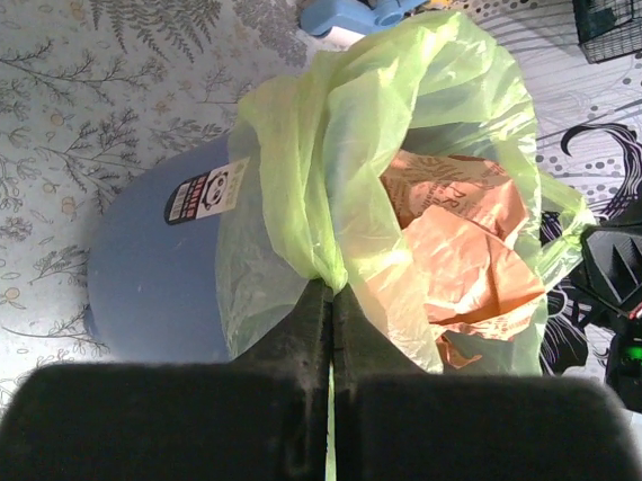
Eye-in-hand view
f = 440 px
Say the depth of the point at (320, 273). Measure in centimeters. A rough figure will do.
Approximately 13cm

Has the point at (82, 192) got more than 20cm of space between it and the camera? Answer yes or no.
Yes

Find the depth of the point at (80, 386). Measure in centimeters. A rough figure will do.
Approximately 3cm

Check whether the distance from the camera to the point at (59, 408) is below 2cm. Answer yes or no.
No

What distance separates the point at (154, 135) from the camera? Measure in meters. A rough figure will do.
Approximately 0.42m

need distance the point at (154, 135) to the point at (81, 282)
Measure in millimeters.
Approximately 150mm

